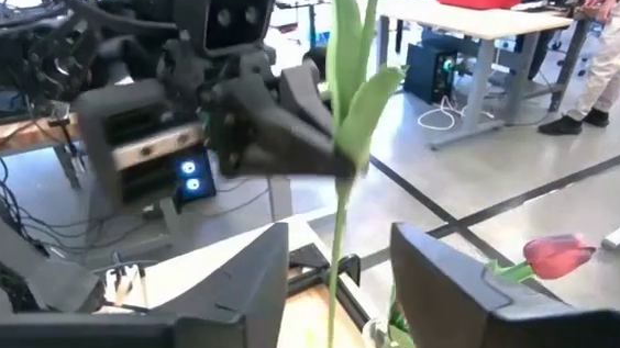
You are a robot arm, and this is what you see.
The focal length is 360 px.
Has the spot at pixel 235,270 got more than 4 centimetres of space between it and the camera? Yes.
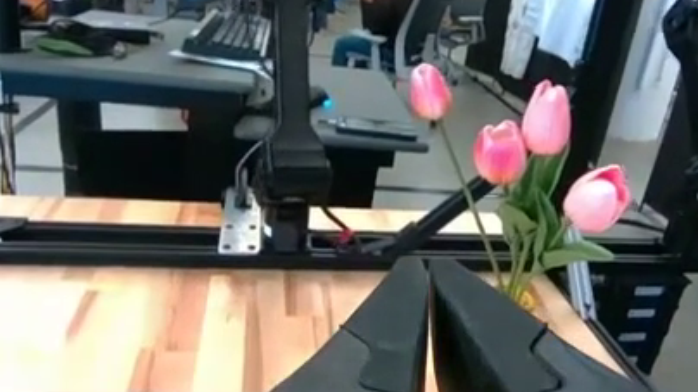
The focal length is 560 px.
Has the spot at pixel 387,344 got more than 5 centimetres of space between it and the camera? Yes.
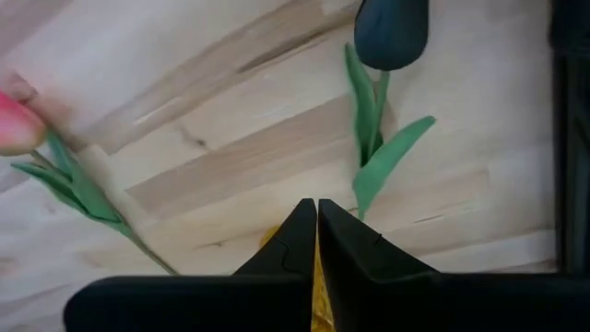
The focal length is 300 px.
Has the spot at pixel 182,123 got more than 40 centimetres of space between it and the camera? No.
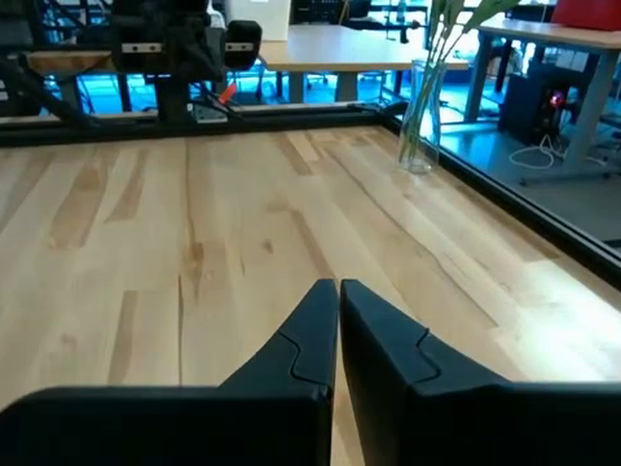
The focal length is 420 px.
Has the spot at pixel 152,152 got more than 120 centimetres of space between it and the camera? No.
